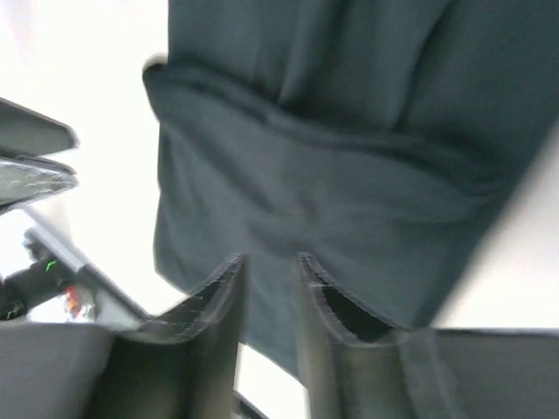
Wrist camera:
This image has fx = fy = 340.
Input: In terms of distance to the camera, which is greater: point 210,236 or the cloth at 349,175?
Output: point 210,236
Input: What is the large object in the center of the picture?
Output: It is a dark blue-grey piece of fabric with folds in it.
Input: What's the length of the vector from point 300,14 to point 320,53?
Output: ~25mm
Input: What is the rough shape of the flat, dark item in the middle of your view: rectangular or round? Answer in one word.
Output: Rectangular
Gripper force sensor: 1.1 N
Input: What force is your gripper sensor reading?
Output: The gripper force sensor reads 1.1 N.
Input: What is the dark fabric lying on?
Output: A white surface
